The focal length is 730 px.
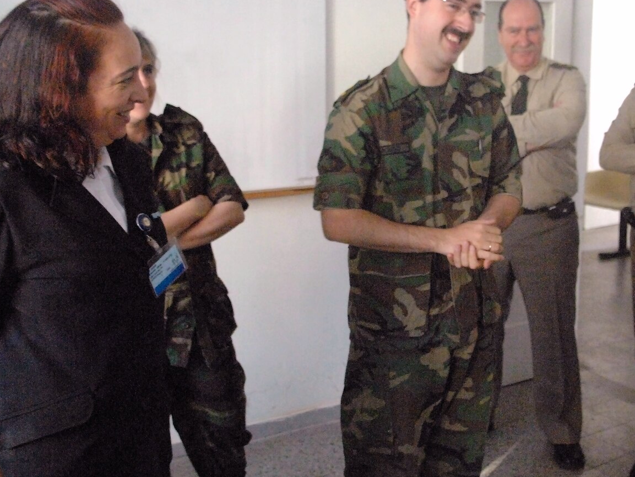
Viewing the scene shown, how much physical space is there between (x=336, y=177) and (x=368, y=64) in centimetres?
155

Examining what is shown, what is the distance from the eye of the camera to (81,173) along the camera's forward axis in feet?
4.22

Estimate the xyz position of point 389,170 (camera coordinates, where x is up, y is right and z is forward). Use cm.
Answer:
(18, 19, 190)

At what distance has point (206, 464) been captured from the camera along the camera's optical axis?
2254 mm

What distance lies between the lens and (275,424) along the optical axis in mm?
3280

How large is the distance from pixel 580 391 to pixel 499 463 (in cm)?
47

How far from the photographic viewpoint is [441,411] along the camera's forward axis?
1968 millimetres

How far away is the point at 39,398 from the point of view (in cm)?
121

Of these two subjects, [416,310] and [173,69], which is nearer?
[416,310]

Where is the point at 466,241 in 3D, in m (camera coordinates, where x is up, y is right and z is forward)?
(-0.01, 0.35, 1.70)

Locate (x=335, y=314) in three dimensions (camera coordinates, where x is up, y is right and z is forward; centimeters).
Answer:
(-35, 8, 338)

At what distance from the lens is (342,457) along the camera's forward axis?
10.2ft

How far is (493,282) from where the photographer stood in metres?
2.08

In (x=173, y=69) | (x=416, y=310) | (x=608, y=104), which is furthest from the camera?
(x=608, y=104)

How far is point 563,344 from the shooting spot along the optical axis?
9.45ft

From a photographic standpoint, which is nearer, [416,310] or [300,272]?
[416,310]

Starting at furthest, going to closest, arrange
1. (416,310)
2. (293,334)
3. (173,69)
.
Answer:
(293,334)
(173,69)
(416,310)

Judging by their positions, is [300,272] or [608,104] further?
[608,104]

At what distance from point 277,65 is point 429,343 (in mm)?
1534

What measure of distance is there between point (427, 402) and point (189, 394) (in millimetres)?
711

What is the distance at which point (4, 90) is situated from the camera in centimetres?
124

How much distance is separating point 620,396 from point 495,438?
0.82m

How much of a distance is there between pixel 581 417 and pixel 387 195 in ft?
5.16
